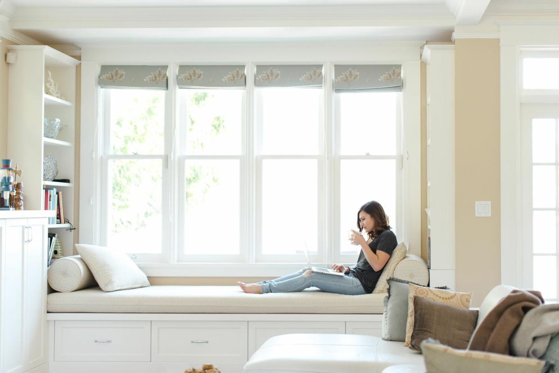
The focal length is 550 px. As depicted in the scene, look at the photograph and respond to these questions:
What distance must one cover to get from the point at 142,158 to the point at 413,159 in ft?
7.09

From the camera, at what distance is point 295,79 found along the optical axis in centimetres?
436

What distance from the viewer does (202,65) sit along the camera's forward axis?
4414 millimetres

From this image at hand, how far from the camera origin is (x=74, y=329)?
12.2ft

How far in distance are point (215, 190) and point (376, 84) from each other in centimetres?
153

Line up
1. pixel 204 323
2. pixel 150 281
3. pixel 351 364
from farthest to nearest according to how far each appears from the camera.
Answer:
pixel 150 281 > pixel 204 323 > pixel 351 364

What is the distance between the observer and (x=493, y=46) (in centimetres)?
389

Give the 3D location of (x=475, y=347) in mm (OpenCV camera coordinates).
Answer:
(680, 558, 1905)

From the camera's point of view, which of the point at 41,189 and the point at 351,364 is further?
the point at 41,189

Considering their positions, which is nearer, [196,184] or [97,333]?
[97,333]

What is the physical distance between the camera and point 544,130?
3.96 m

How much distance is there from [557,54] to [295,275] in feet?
8.16

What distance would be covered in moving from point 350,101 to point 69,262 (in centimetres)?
243

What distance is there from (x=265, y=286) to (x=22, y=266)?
1584mm

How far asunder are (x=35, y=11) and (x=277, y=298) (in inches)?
105

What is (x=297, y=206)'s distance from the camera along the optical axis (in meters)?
4.39

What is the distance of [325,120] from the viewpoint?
434 cm

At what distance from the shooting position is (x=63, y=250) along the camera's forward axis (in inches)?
172

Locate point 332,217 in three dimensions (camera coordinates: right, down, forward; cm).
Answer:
(42, 25, 432)

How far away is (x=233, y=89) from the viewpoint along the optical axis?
441 centimetres

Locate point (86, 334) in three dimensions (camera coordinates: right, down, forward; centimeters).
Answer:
(-131, 101, 372)

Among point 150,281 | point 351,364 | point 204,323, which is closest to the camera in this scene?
point 351,364

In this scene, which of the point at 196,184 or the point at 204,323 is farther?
the point at 196,184
